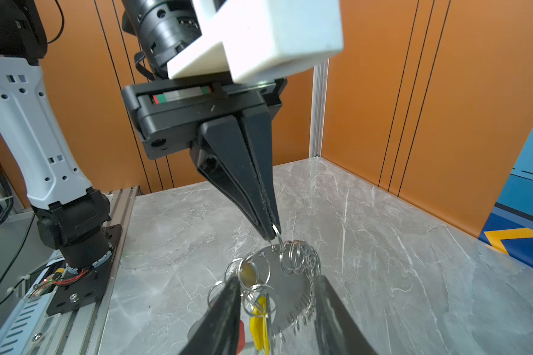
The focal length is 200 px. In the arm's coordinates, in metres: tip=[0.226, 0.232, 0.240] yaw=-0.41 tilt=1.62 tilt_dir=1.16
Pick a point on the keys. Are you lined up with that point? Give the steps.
Keys: pixel (260, 311)
Where the gripper would land, going straight down: (275, 285)
Offset right in the image ~ -0.010 m
Offset up in the image ~ 0.020 m (measured parallel to the ground, though from here the point appears below the landing spot)
Image right, in the arm's axes = (cos(yaw), sin(yaw)) = (cos(-0.41), sin(-0.41)) = (0.917, -0.399)
Image up, in the arm's axes = (-sin(yaw), cos(yaw)) = (0.399, 0.917)
Move = offset right * image right + offset up * image up = -0.010 * (0.917, -0.399) + 0.020 * (0.399, 0.917) = (-0.001, 0.022) m
Goal = tip + move = (0.226, 0.232) + (-0.001, 0.022) = (0.225, 0.254) m
Distance to move = sqrt((-0.001)**2 + 0.022**2) = 0.022 m
Lined up (within 0.02 m)? 0.022 >= 0.02, so no
